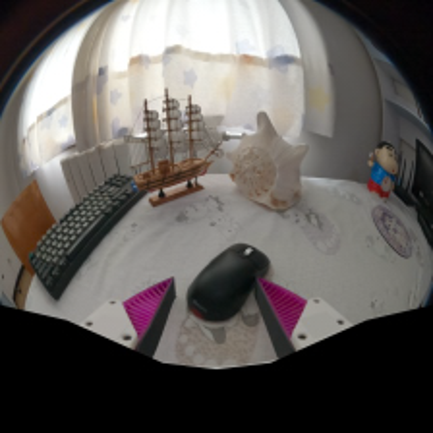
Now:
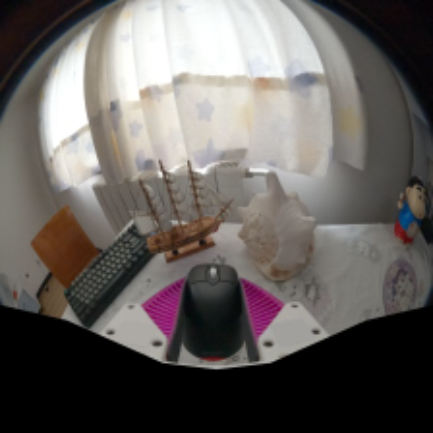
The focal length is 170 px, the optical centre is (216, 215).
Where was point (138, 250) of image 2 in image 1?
[119, 195]
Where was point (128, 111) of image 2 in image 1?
[112, 79]
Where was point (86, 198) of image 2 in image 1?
[51, 179]
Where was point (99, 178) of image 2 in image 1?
[68, 153]
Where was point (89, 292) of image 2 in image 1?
[59, 248]
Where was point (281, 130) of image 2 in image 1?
[259, 97]
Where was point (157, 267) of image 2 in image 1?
[143, 212]
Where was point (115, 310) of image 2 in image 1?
[91, 267]
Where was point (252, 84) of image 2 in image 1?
[237, 59]
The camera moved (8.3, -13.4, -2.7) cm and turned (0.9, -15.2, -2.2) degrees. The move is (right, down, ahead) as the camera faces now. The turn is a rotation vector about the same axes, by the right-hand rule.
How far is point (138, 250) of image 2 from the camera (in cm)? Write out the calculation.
Match in image 1: (119, 195)
Lens distortion: too large to triangulate
Depth ≈ 40.1 cm
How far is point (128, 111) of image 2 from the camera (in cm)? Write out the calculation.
Match in image 1: (112, 79)
Lens distortion: too large to triangulate
Depth ≈ 52.7 cm
